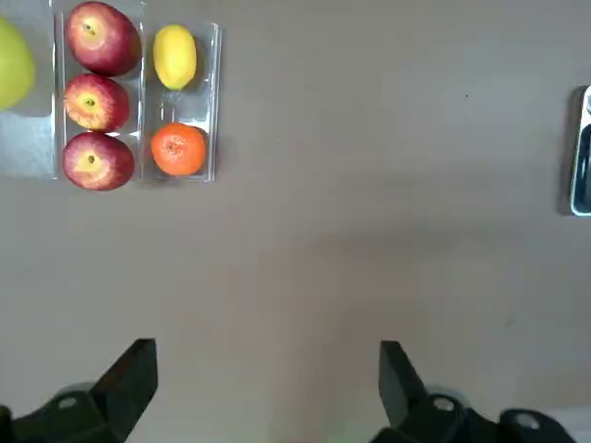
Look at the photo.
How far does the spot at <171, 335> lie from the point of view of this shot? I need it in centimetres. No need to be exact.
I'd say 66 cm.
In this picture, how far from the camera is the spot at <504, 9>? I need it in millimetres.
Looks like 567 mm.
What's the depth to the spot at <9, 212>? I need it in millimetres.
617 mm or so.
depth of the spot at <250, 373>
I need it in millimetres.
Looks like 678 mm.
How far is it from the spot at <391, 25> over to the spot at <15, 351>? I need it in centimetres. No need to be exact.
The distance is about 84 cm.
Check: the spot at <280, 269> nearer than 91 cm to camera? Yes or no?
Yes
